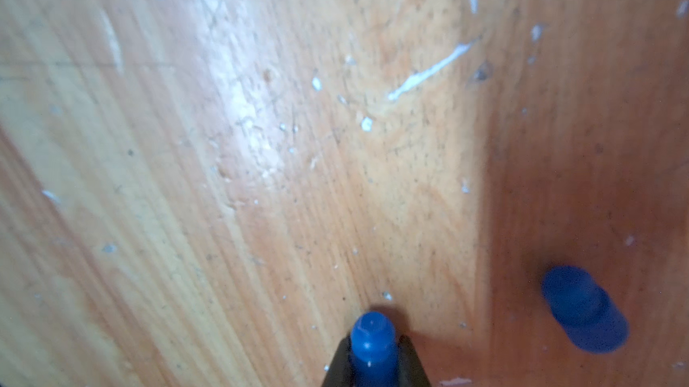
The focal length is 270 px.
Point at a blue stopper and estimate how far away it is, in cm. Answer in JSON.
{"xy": [583, 310], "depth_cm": 7.4}
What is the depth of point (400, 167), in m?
0.074
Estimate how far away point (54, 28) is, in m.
0.063
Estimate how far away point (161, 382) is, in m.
0.111
